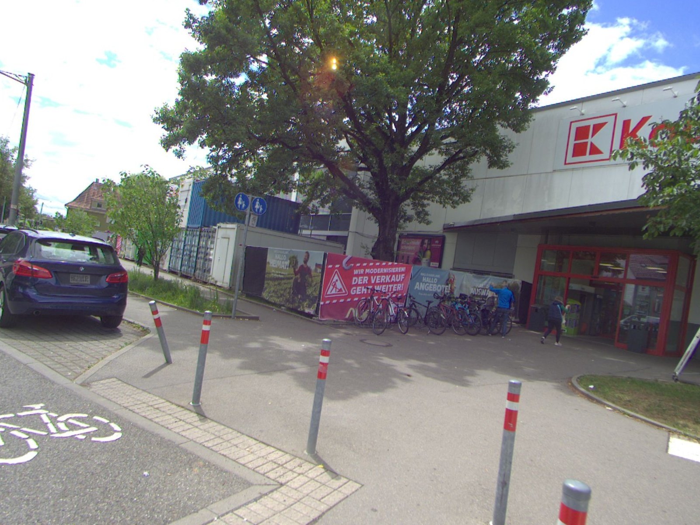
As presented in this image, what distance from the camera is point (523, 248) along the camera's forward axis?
21688 millimetres

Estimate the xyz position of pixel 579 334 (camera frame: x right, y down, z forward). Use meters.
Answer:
(10.32, 3.14, 19.74)

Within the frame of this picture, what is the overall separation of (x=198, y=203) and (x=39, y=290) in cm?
1801

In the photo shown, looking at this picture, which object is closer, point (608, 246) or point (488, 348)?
point (488, 348)

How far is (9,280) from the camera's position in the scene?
622 centimetres

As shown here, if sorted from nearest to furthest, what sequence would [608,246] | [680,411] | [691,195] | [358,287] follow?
1. [680,411]
2. [691,195]
3. [358,287]
4. [608,246]

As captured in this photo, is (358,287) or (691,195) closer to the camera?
(691,195)

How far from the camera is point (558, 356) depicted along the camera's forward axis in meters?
11.8

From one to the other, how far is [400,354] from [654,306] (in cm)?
1167

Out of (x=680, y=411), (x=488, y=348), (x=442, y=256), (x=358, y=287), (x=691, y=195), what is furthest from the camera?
(x=442, y=256)

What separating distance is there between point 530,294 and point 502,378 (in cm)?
1296

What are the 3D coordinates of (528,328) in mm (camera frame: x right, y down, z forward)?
(7672, 2757, 18754)

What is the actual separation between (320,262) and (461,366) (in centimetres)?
569

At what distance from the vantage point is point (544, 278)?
18.6 metres

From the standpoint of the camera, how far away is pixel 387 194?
1850 cm

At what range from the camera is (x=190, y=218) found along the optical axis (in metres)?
24.5

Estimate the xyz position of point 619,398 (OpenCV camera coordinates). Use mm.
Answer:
(4476, 2186, 7270)

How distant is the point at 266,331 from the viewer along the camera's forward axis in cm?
940

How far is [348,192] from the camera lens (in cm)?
2217

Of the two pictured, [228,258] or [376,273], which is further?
[228,258]

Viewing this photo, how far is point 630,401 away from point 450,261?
18.1 m

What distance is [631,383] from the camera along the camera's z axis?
28.8ft

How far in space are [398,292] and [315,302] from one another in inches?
121
